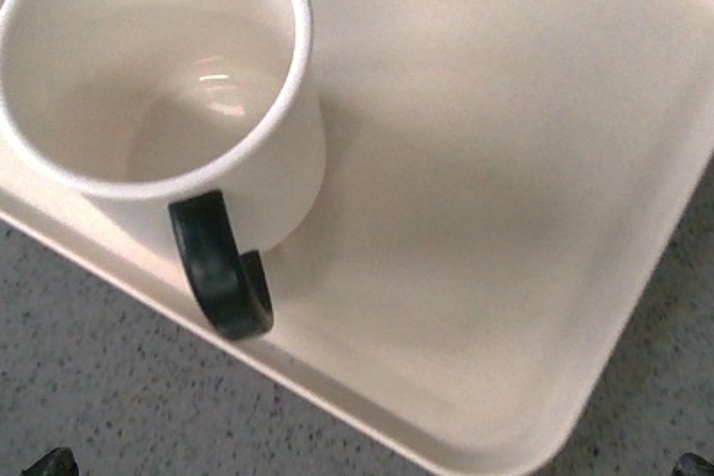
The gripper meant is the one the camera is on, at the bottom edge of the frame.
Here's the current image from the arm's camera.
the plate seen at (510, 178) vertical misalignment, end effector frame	Down: 2.2 cm.
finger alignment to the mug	Left: 7.0 cm and up: 1.3 cm.
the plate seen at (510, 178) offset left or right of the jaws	Right: 6.6 cm.
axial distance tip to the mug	20.9 cm.
